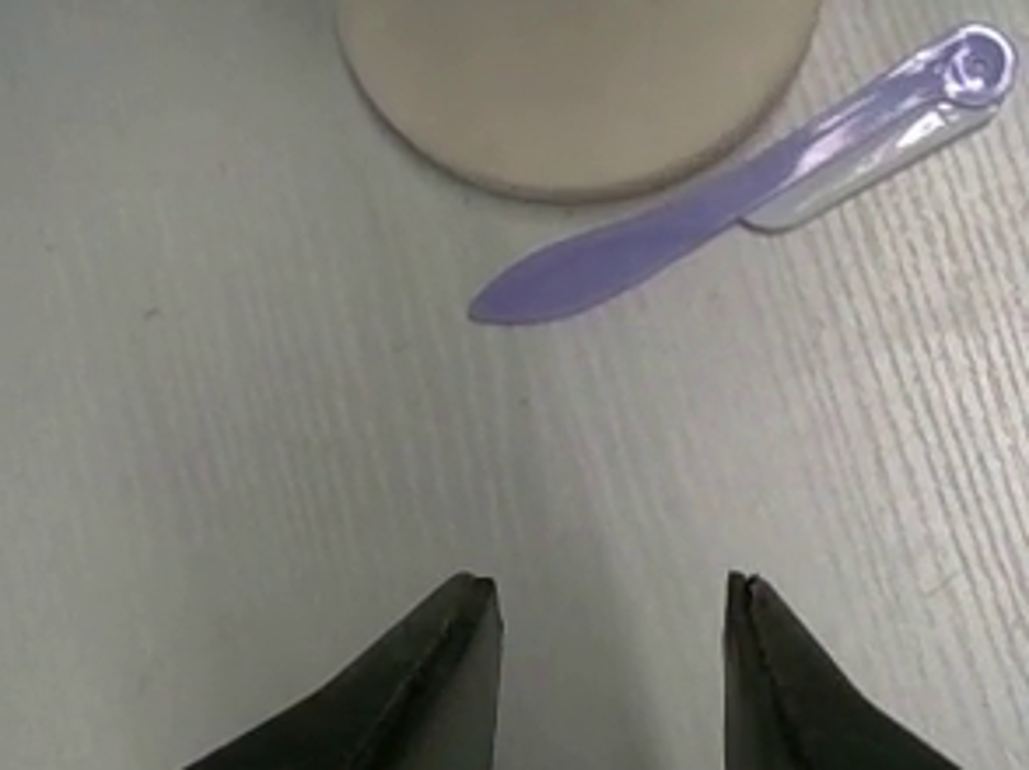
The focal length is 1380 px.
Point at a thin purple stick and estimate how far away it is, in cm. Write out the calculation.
Position in the image: (754, 176)
Opposite edges: (506, 324), (1016, 53)
Size in pixels = √((1016 - 506)² + (324 - 53)²) = 578 px
Real size ≈ 10.2 cm
Depth = focal length × real size / size in pixels = 1380 × 10.2 / 578 = 24.4 cm
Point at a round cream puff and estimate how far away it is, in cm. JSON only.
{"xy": [579, 1], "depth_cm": 24.8}
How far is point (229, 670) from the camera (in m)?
0.25
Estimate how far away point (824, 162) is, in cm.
24.4
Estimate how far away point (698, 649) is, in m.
0.24
